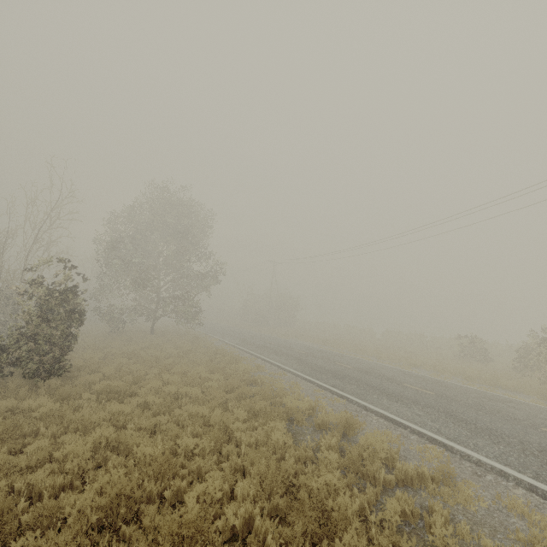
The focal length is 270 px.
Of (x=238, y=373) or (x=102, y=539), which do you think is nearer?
(x=102, y=539)

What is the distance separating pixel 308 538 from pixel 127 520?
10.0ft

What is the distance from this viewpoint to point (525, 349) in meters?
17.2

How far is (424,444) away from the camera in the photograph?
7.61 m

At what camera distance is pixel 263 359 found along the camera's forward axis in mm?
18141

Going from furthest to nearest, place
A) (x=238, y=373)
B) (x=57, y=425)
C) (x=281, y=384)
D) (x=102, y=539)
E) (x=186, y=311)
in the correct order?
1. (x=186, y=311)
2. (x=238, y=373)
3. (x=281, y=384)
4. (x=57, y=425)
5. (x=102, y=539)

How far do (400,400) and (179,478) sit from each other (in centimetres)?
852

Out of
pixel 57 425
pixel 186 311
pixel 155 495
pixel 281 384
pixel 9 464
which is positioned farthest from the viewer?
pixel 186 311

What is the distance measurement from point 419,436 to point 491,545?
412 cm

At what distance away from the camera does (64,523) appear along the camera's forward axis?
454 centimetres

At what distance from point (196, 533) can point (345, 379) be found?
421 inches

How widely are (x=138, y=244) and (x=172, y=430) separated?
20.3 meters

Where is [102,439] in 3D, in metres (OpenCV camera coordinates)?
(-3.98, 3.88, 6.38)

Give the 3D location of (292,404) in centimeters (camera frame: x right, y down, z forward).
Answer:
(60, 410, 855)

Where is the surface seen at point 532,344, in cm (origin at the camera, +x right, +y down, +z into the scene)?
(1557, 425, 1647)

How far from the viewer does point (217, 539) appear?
4.23 metres

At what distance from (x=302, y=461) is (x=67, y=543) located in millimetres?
4468

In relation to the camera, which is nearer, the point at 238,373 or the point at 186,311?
the point at 238,373

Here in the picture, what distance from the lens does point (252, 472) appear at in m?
5.44

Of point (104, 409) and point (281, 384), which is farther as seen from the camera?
point (281, 384)

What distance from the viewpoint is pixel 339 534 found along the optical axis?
3822 millimetres

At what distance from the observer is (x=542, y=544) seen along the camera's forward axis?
13.1ft

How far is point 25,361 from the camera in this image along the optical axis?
9.59 meters
